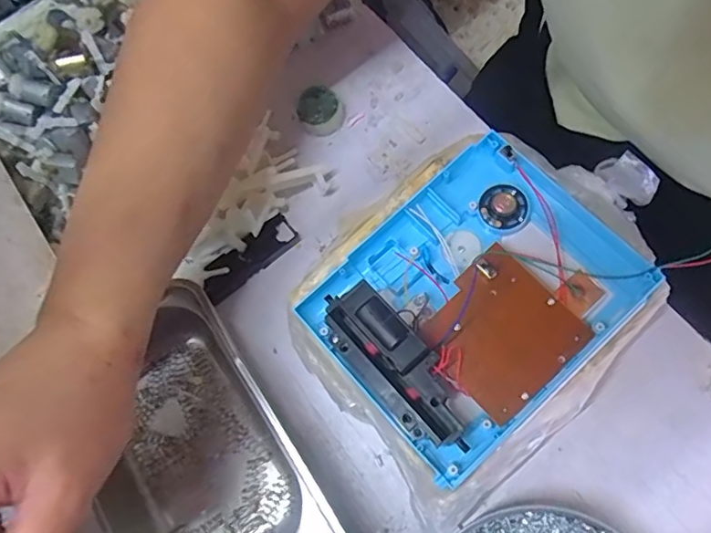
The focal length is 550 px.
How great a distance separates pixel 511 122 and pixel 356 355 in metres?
0.258

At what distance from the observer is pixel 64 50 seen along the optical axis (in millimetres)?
397

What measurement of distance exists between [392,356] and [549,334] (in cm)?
9.0

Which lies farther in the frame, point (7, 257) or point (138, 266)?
point (7, 257)

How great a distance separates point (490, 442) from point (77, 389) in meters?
0.193

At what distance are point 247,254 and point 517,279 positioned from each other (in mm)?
179

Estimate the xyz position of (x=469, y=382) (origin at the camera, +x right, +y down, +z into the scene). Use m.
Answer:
(0.062, 0.063, 0.290)

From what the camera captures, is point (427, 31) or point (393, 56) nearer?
point (393, 56)

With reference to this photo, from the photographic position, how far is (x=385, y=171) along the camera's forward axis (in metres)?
0.383

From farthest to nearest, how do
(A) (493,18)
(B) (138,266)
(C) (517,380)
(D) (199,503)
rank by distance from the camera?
(A) (493,18), (D) (199,503), (C) (517,380), (B) (138,266)

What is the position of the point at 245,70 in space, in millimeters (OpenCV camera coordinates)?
(-59, -106, 299)

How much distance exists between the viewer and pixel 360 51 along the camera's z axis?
0.419 m

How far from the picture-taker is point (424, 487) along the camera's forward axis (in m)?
0.285

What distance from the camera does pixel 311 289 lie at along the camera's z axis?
0.323m

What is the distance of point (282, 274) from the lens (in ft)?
1.217

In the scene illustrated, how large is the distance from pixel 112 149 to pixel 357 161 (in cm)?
17.2

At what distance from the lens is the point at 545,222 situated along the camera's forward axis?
0.316m

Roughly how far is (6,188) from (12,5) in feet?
0.648

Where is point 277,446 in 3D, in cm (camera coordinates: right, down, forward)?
(-4.6, 10.8, 33.2)

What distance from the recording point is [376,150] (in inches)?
15.34

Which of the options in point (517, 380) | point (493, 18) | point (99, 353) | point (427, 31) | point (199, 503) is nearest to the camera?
point (99, 353)

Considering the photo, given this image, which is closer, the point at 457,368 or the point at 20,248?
the point at 457,368

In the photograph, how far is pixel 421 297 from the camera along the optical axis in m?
0.315
